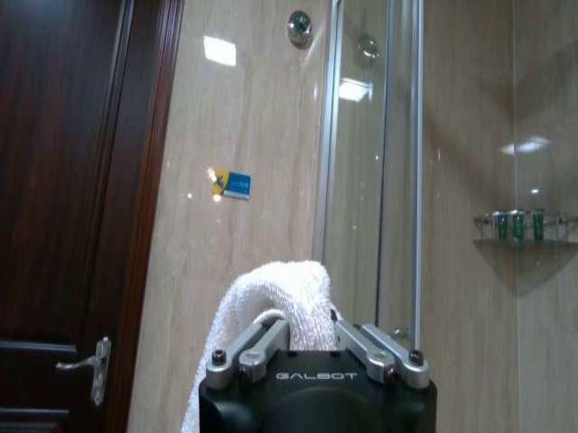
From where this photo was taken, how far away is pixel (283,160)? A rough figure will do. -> About 99 cm.
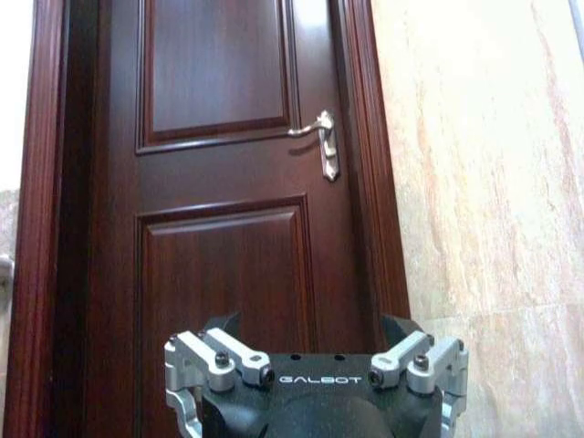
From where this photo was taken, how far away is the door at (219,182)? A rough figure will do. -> About 76 cm.
